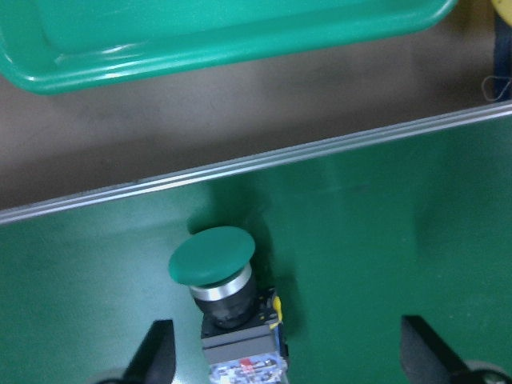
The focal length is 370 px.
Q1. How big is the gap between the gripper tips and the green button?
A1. 43 mm

